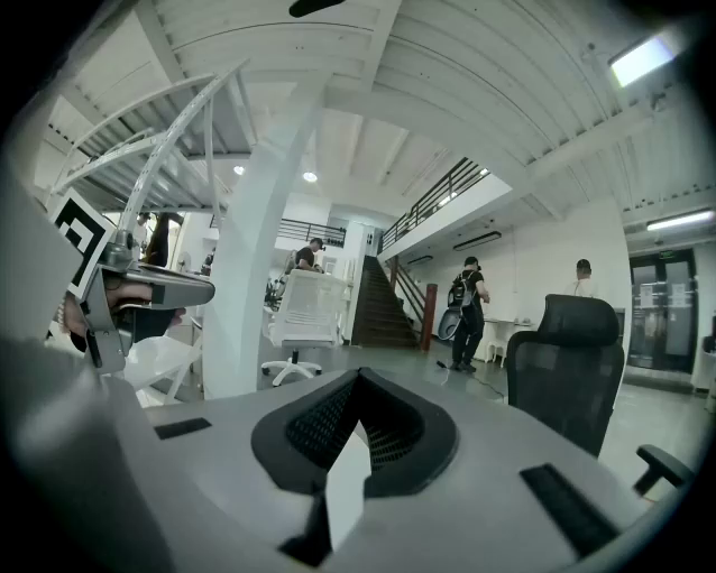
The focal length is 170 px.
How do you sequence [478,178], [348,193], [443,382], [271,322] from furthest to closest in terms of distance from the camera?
[348,193], [478,178], [443,382], [271,322]

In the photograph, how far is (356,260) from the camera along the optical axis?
9.399 ft

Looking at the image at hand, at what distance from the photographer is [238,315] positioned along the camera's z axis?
0.665m

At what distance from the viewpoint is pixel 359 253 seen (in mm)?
2803

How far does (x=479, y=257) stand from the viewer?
3.148m

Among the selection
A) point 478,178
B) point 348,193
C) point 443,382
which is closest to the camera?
point 443,382

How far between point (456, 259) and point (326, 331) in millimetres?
3781

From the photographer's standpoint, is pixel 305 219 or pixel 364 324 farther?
pixel 305 219

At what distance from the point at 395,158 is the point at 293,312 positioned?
14.066 ft

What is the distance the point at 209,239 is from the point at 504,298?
7.288 metres

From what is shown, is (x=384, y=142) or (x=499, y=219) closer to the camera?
(x=499, y=219)

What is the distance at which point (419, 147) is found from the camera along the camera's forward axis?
2975 millimetres

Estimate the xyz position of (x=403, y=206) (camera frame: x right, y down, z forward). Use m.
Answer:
(1.491, -2.628, 5.178)

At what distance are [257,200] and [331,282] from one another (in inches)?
27.60

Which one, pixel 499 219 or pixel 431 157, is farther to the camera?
pixel 431 157

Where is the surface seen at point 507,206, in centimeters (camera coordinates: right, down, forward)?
(245.7, -131.7, 208.6)

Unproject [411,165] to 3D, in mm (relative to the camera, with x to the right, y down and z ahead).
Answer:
(1326, -3039, 3610)

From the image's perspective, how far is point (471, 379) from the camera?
5.683 feet

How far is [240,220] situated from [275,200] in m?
0.207

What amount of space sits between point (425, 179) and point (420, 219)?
3.926 ft

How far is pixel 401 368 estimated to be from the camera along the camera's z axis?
1987 millimetres

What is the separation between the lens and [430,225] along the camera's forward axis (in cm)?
328.7

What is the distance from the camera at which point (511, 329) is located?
88.65 inches
